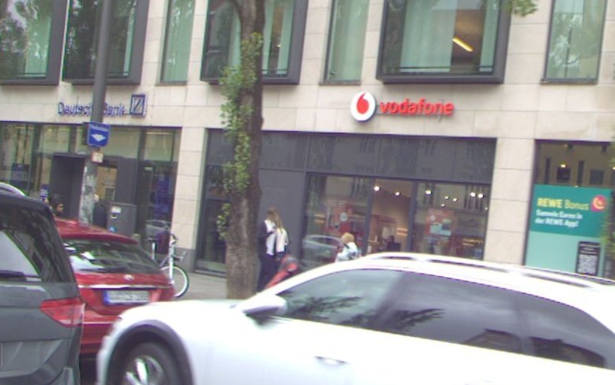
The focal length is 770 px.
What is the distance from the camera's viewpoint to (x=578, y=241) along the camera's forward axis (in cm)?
1567

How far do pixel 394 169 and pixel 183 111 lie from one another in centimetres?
707

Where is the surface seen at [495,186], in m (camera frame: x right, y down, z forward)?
(4.19, -0.13, 16.70)

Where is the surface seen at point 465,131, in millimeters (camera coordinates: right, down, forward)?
(3598, -1328, 17267)

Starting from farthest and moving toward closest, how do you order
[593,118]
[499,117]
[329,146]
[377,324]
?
[329,146], [499,117], [593,118], [377,324]

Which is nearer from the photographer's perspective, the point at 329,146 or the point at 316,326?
the point at 316,326

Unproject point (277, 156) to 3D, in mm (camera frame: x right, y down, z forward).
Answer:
(-760, -902, 20548)

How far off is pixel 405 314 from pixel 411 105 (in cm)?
1438

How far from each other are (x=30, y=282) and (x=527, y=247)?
13.8 metres

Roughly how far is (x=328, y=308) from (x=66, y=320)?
1473 millimetres

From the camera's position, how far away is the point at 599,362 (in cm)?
361

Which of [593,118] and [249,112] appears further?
[593,118]

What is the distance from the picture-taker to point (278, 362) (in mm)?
4639

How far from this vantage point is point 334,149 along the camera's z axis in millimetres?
19582

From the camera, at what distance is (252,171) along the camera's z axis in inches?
489

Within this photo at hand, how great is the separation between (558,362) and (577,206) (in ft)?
42.6

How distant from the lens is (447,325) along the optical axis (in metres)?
4.06

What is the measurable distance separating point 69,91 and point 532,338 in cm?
2366

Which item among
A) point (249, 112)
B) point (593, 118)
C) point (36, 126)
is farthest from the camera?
point (36, 126)

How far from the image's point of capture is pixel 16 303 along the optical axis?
3810mm

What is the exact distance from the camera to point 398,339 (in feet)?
13.9

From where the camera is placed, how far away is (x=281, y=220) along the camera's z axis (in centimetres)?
1678

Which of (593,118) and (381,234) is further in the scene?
(381,234)
